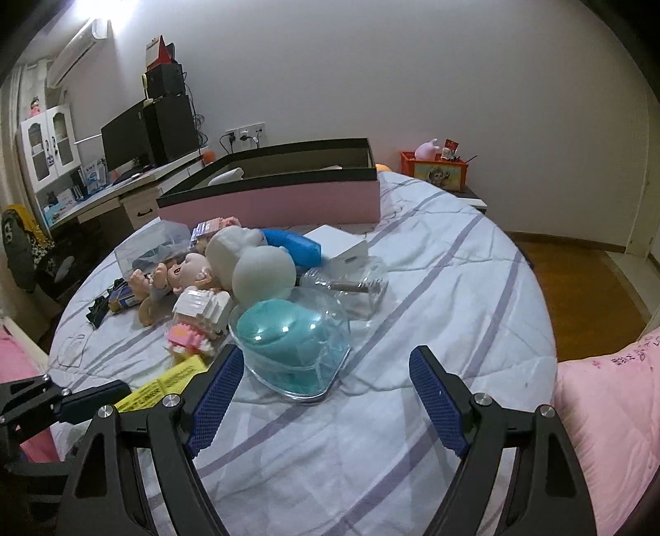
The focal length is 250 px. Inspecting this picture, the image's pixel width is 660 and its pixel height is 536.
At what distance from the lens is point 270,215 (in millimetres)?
265

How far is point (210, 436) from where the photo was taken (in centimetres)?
7.1

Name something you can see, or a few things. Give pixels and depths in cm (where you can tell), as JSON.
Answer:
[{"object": "clear jar", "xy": [351, 285]}, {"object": "pink cushion", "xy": [610, 412]}, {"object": "clear plastic shell", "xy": [288, 338]}, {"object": "desk", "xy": [102, 194]}, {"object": "white plush", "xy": [256, 264], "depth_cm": 15.8}]

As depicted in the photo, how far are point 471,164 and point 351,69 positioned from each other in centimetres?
85.4

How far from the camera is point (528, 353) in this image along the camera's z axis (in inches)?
4.47

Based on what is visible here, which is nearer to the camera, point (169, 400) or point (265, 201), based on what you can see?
point (169, 400)

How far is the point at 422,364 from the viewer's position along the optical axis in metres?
0.10

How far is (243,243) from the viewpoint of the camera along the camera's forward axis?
0.17 meters

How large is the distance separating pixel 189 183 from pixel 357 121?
1.12m

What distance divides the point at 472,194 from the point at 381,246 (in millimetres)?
1184

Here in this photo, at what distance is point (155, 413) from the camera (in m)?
0.06

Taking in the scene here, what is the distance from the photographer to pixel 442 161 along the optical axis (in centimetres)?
103.3

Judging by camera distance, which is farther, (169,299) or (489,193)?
(489,193)

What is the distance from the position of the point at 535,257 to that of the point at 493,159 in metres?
0.71

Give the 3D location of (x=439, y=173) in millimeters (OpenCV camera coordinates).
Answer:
(556, -532, 1072)

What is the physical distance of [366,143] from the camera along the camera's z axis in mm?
396

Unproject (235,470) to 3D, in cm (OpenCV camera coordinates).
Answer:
(-4.1, 8.5, 8.7)

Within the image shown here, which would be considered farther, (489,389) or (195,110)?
(195,110)
